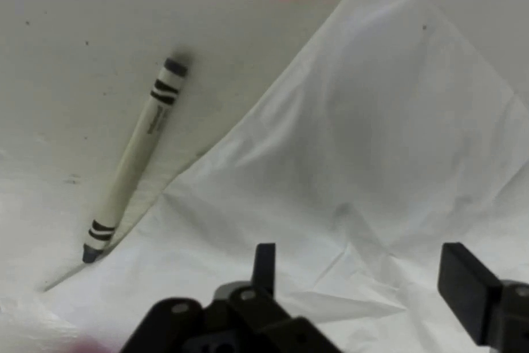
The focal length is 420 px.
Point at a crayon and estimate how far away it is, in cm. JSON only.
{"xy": [134, 158], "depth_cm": 16.4}
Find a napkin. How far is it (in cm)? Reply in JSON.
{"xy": [372, 149], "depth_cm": 17.3}
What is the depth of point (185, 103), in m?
0.161
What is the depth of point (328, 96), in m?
0.164
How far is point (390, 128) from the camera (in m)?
0.170
